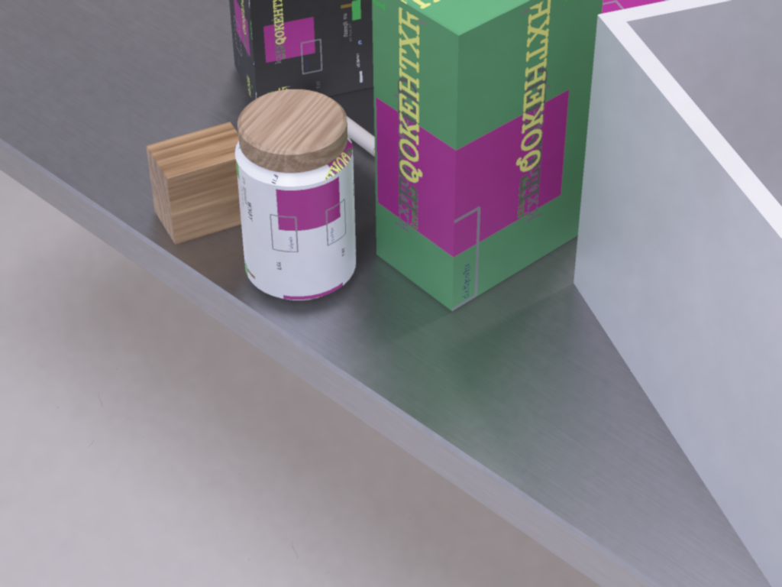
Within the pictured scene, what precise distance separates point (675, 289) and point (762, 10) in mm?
148

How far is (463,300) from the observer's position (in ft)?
2.86

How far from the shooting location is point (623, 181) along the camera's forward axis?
78.9cm

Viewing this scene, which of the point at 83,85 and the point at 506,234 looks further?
the point at 83,85

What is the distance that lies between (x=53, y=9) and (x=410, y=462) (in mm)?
689

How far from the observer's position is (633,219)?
788 millimetres

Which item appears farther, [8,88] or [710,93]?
[8,88]

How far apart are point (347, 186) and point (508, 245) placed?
0.10 metres

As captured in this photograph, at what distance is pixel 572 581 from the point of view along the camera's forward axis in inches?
59.77

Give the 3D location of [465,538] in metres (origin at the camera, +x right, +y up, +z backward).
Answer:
(0.071, -0.234, -1.557)

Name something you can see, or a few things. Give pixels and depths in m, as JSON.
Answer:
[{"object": "block", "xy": [195, 182], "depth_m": 0.892}]

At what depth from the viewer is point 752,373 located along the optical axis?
701mm

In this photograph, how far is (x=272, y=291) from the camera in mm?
869

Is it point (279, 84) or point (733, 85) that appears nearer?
point (733, 85)

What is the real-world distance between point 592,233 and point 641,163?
0.09 meters

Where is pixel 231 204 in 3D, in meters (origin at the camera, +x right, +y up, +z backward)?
(-0.089, 0.050, -0.913)

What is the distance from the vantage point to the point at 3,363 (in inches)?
68.54

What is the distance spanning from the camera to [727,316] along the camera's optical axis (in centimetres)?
71.2
